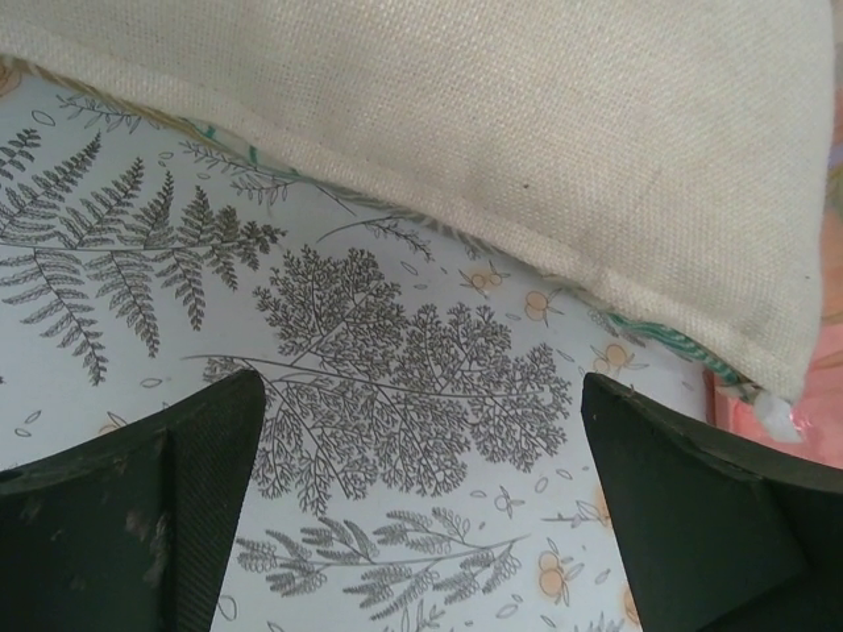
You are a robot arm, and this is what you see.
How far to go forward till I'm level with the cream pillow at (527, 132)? That'd be 47 millimetres.
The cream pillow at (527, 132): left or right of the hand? For the cream pillow at (527, 132), it's right.
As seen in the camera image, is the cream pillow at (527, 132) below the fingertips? No.
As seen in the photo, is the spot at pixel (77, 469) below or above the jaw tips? In the photo, the spot at pixel (77, 469) is below the jaw tips.
